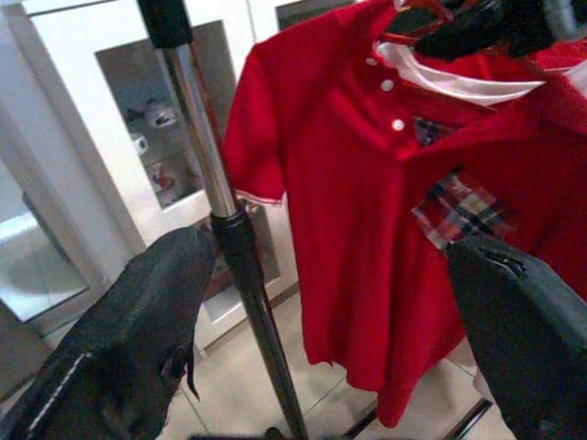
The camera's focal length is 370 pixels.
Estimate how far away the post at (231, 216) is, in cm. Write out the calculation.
Real size ≈ 2.6 cm
Endpoints: (211, 223), (245, 212)
Size in pixels = √((245 - 211)² + (223 - 212)²) = 36 px
Distance from the camera = focal length × real size / size in pixels = 370 × 2.6 / 36 = 26.7 cm
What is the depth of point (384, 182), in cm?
42.5
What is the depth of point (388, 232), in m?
0.460
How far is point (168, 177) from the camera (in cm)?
77.5
